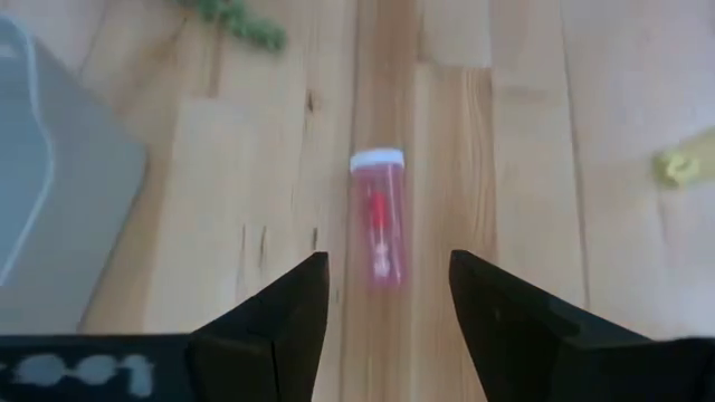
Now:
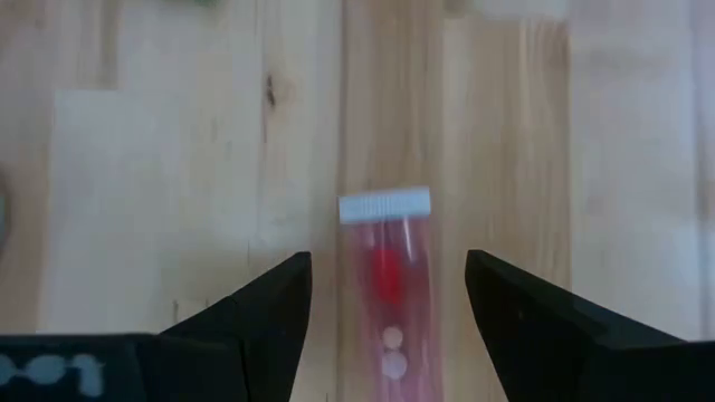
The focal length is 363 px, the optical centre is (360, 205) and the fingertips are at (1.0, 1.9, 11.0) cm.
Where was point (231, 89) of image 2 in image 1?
[287, 101]
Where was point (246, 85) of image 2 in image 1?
[296, 98]
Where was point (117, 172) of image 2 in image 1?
[215, 148]
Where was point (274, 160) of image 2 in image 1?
[310, 143]
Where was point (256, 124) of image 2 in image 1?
[300, 121]
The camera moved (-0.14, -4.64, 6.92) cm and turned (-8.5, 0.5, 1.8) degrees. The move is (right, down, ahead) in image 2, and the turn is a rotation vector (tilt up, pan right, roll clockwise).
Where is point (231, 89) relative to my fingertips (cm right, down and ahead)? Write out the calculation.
In image 1: (287, 101)
Lens distortion: small
Without the rotation = (287, 101) rotated by (8.5, -0.5, -1.8) degrees = (275, 42)
Disparity in y = 42 − 89 = -47 px
Pixels from centre = 42 − 205 = -163 px
Depth = (focal length × move down − pixels from centre × move ahead) ÷ disparity = (363 × (-4.64) − (-163) × 6.92) ÷ (-47) = (-1684.32 − (-1127.96)) ÷ (-47) = -556.36 ÷ (-47) = 11.8 cm
Right of the camera = (x − centre x) × depth ÷ focal length = (231 − 360) × 11.8 ÷ 363 = -4.2 cm
Down from the camera = (y − centre y) × depth ÷ focal length = (89 − 205) × 11.8 ÷ 363 = -3.8 cm
From the fingertips = (right, down, depth) − fingertips = (-4.2, -3.8, 11.8) − (1.0, 1.9, 11.0) = (-5.2, -5.7, 0.8) cm
If I closed now, would that point be between the fingertips? no
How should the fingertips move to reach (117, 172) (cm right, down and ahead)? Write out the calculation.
In image 1: (215, 148)
Lens distortion: small
Without the rotation = (215, 148) rotated by (8.5, -0.5, -1.8) degrees = (204, 96)
Disparity in x = 204 − 117 = 87 px
Pixels from centre = 204 − 360 = -156 px
Depth = (focal length × move right − pixels from centre × move ahead) ÷ disparity = (363 × (-0.14) − (-156) × 6.92) ÷ 87 = (-50.82 − (-1079.52)) ÷ 87 = 1028.7 ÷ 87 = 11.8 cm
Right of the camera = (x − centre x) × depth ÷ focal length = (117 − 360) × 11.8 ÷ 363 = -7.9 cm
Down from the camera = (y − centre y) × depth ÷ focal length = (172 − 205) × 11.8 ÷ 363 = -1.1 cm
From the fingertips = (right, down, depth) − fingertips = (-7.9, -1.1, 11.8) − (1.0, 1.9, 11.0) = (-8.9, -3.0, 0.8) cm
If I closed now, would that point be between the fingertips? no
